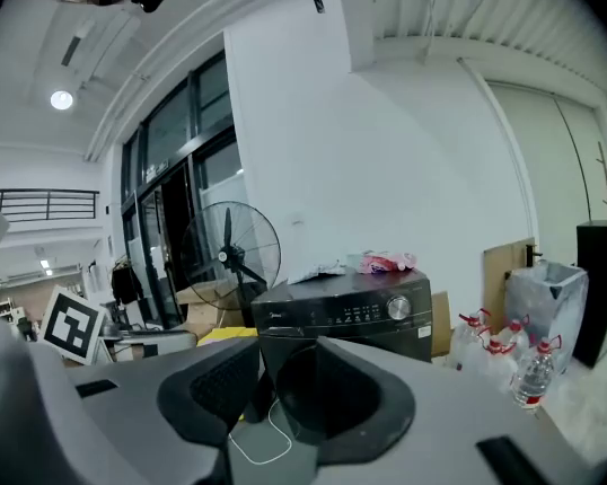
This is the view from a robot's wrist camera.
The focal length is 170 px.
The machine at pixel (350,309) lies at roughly 17.7 inches from the camera.
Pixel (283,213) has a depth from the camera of 51.0 inches.
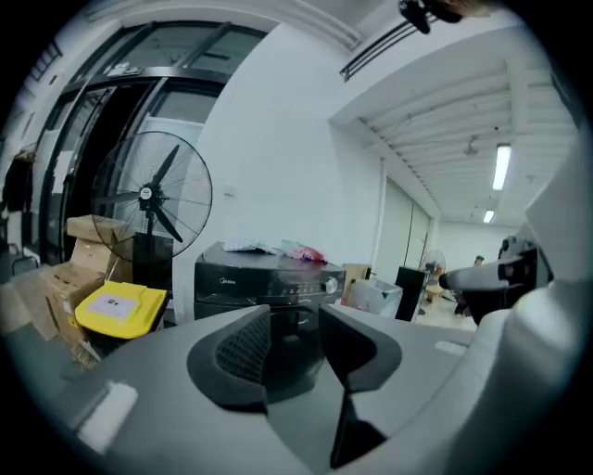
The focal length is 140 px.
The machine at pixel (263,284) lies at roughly 16.7 inches from the camera.
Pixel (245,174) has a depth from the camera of 41.0 inches.
